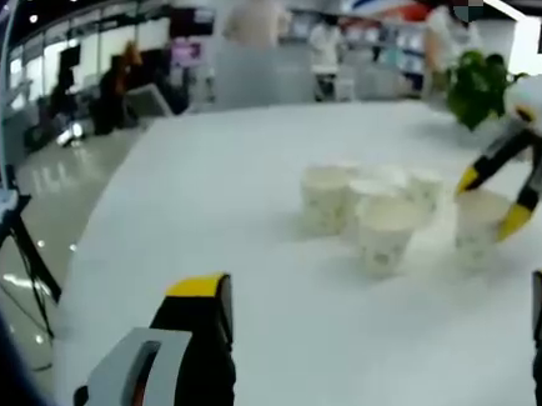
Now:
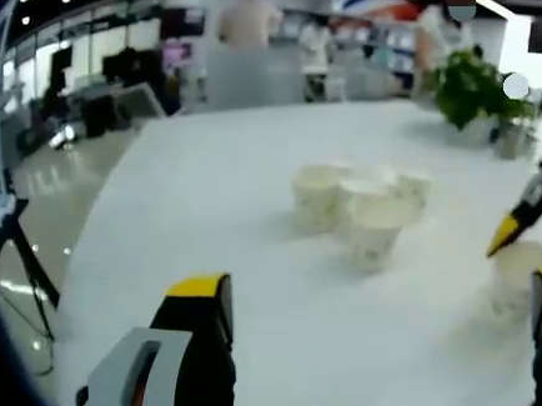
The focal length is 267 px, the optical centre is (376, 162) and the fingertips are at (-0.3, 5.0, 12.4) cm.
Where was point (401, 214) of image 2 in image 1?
[411, 216]
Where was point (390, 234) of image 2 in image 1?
[400, 237]
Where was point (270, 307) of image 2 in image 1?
[274, 308]
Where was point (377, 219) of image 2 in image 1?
[387, 221]
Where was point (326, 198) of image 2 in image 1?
[335, 198]
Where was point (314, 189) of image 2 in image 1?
[322, 189]
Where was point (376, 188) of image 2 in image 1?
[385, 188]
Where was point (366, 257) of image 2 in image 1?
[375, 261]
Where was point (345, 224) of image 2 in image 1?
[353, 225]
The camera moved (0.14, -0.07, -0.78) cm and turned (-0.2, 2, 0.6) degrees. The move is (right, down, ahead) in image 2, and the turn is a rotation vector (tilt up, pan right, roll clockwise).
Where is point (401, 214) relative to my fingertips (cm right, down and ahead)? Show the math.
Same point in image 1: (411, 216)
Lens distortion: small
Without the rotation = (411, 216) rotated by (0.2, -2, -0.6) degrees = (402, 214)
Disparity in x = 402 - 401 = 1 px, too small to triangulate
Estimated depth ≈ 31.6 cm
Right of the camera ≈ 3.0 cm
Down from the camera ≈ 6.3 cm
Offset = (right, down, depth) - fingertips = (3.0, 6.3, 31.6) - (-0.3, 5.0, 12.4) = (3.3, 1.3, 19.2) cm
Between the fingers? no
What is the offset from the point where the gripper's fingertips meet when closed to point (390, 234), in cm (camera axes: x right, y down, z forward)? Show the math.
Same point in image 1: (400, 237)
Lens distortion: small
Without the rotation = (400, 237) rotated by (0.2, -2, -0.6) degrees = (391, 236)
Disparity in y = 236 - 234 = 2 px, too small to triangulate
Estimated depth ≈ 29.2 cm
Right of the camera ≈ 1.6 cm
Down from the camera ≈ 8.1 cm
Offset = (right, down, depth) - fingertips = (1.6, 8.1, 29.2) - (-0.3, 5.0, 12.4) = (1.9, 3.1, 16.8) cm
Between the fingers? no
